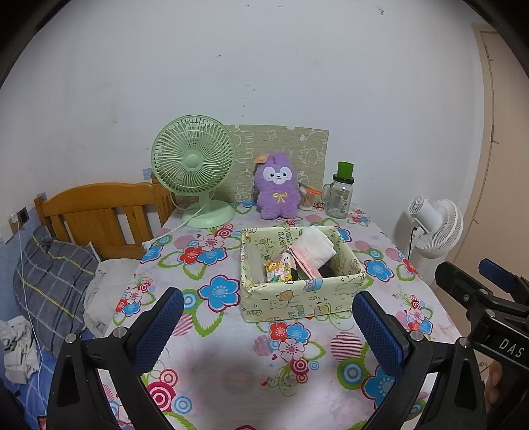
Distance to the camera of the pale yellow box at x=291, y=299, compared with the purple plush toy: closer.
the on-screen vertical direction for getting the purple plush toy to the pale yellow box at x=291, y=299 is down
